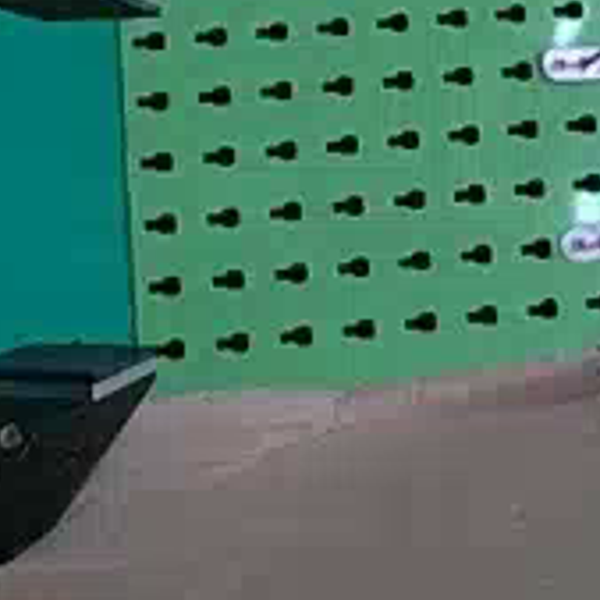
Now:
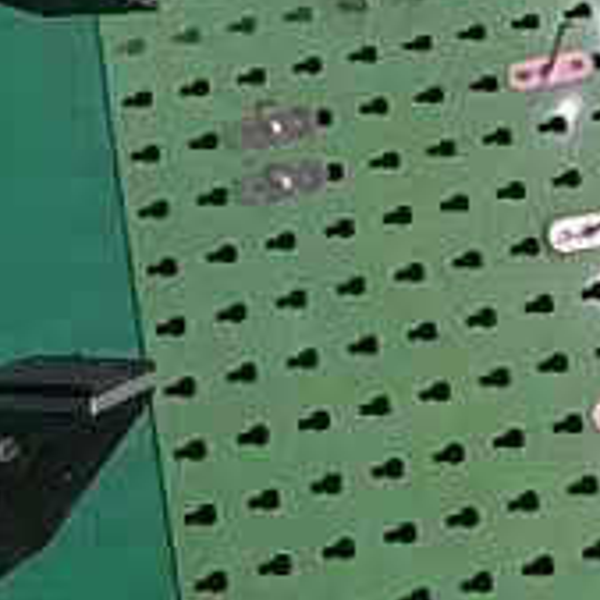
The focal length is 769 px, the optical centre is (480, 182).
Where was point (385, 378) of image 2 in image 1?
[361, 179]
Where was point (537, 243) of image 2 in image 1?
[530, 68]
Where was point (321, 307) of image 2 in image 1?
[305, 101]
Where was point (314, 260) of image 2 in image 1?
[303, 55]
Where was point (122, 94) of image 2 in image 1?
out of view
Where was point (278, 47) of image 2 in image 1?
out of view
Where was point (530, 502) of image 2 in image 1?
[489, 319]
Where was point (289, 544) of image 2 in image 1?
[249, 324]
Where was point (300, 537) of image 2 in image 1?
[260, 319]
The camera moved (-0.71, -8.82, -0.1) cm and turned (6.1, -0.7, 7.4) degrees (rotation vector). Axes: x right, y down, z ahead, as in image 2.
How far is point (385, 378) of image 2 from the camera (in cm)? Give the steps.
Same point in image 1: (361, 179)
Lens distortion: small
With the camera's turn undone = (361, 179) rotated by (-6.1, 0.7, -7.4) degrees = (376, 276)
Disparity in y = 276 - 378 = -102 px
Pixels from centre = 276 - 182 = 94 px
Depth = (focal length × move down - pixels from centre × move ahead) / disparity = (769 × (-8.82) - 94 × (-0.1)) / (-102) = (-6782.58 - (-9.4)) / (-102) = -6773.18 / (-102) = 66.4 cm
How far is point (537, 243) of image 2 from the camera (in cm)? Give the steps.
Same point in image 1: (530, 68)
Lens distortion: small
With the camera's turn undone = (530, 68) rotated by (-6.1, 0.7, -7.4) degrees = (529, 144)
Disparity in y = 144 - 243 = -99 px
Pixels from centre = 144 - 182 = -38 px
Depth = (focal length × move down - pixels from centre × move ahead) / disparity = (769 × (-8.82) - (-38) × (-0.1)) / (-99) = (-6782.58 - 3.8) / (-99) = -6786.38 / (-99) = 68.5 cm
